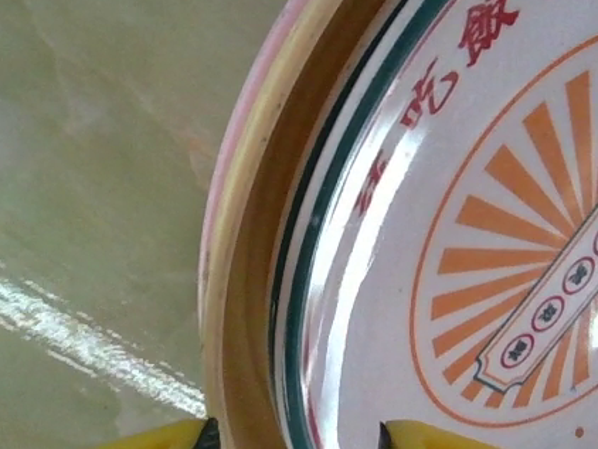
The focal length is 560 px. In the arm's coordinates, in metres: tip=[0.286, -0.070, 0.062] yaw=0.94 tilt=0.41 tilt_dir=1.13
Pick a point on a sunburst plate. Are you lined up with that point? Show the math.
Sunburst plate: at (547, 254)
Spot straight below the gripper: (278, 379)
Error right in the image ≈ 0.077 m
Error up in the image ≈ 0.006 m
Image right, in the arm's axes = (cos(yaw), sin(yaw)) = (cos(0.94), sin(0.94)) = (0.590, 0.808)
Image up, in the arm's axes = (-sin(yaw), cos(yaw)) = (-0.808, 0.590)
Move = error right × image right + error up × image up = 0.077 × (0.590, 0.808) + 0.006 × (-0.808, 0.590) = (0.041, 0.066) m
New position = tip + move = (0.286, -0.070) + (0.041, 0.066) = (0.327, -0.004) m
Length of the move = √(0.041² + 0.066²) = 0.078 m
Lined up (within 0.02 m)? 0.078 ≥ 0.02, so no
